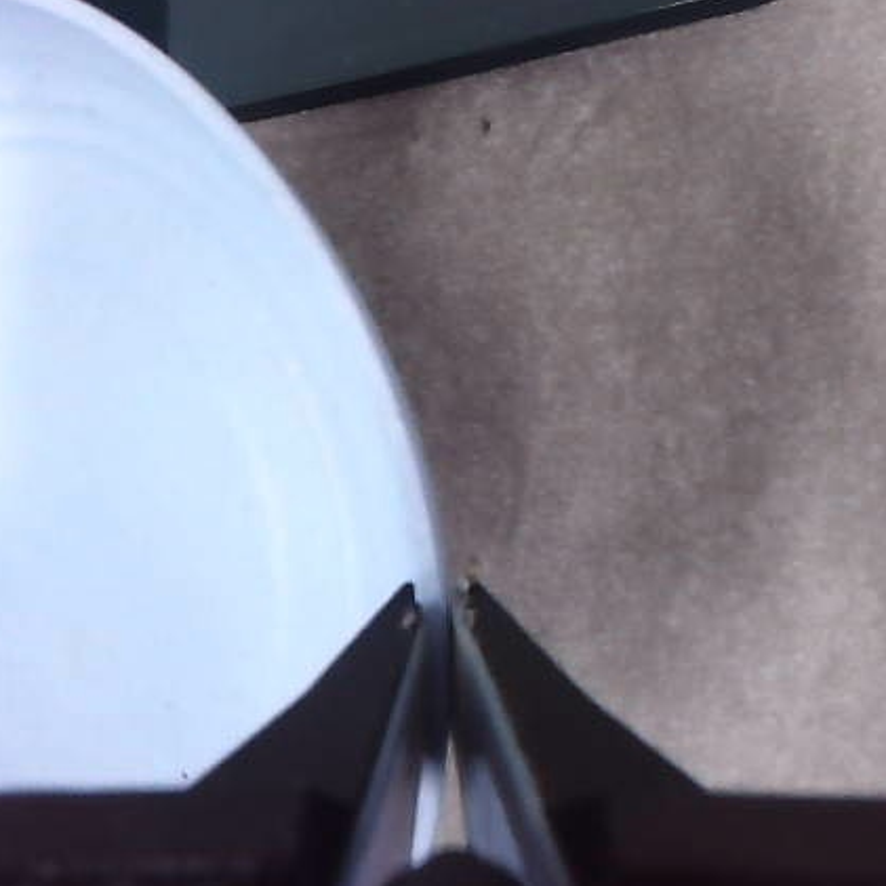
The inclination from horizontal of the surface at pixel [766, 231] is 0 deg.
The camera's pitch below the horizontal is 62 deg.
